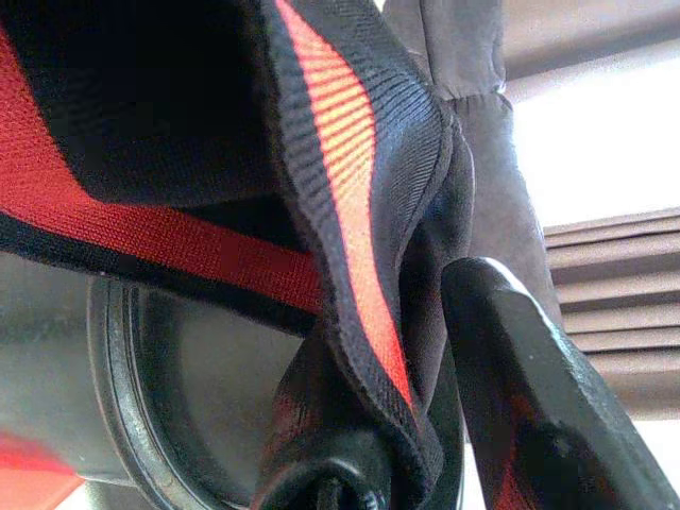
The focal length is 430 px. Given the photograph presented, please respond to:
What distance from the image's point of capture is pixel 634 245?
44.97 inches

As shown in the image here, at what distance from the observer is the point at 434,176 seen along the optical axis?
0.305 feet

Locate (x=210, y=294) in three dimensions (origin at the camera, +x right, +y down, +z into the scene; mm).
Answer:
(-30, 10, 99)

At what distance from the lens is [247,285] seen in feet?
0.327

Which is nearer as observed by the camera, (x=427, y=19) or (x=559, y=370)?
(x=559, y=370)

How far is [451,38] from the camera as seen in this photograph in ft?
3.007

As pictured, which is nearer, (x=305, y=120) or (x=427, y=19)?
(x=305, y=120)

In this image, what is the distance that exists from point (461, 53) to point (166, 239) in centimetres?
98.1

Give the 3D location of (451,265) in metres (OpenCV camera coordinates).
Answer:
(0.026, 0.003, 0.101)

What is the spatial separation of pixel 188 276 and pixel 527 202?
1.002m

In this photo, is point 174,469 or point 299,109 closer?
point 299,109

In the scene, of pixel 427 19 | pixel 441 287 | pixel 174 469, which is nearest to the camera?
pixel 441 287

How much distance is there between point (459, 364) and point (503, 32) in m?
1.038

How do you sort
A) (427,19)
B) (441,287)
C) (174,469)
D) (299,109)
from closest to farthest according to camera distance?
(299,109)
(441,287)
(174,469)
(427,19)

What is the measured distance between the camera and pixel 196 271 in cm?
9.8

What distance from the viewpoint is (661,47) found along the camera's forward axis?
1068 mm

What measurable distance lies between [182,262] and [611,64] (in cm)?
131.8

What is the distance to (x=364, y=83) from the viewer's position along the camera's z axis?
2.37 inches

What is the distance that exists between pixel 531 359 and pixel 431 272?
5.4cm

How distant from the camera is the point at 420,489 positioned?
2.37 inches

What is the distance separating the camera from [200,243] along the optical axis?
0.317 ft

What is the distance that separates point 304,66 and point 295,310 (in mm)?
60

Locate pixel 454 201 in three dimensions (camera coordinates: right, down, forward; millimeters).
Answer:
(31, -14, 119)
